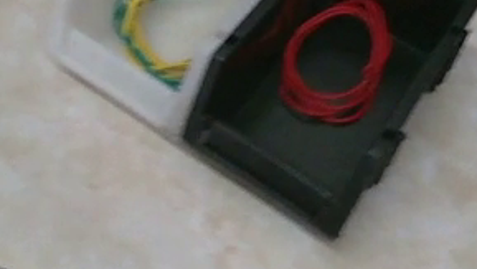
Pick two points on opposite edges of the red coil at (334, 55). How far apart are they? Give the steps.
Actual span: about 7.2 cm
Endpoints: (290, 40), (382, 72)
Span in the image = sqrt((382 - 290)^2 + (72 - 40)^2) = 97 px
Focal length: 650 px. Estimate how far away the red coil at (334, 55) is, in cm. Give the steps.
Distance = focal length * actual span / span in the image = 650 * 7.2 / 97 = 48.2 cm
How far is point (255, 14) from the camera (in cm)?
41.5
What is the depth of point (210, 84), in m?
0.403
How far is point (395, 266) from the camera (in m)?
0.416
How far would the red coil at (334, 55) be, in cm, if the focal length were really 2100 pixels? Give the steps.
Distance = focal length * actual span / span in the image = 2100 * 7.2 / 97 = 155.9 cm
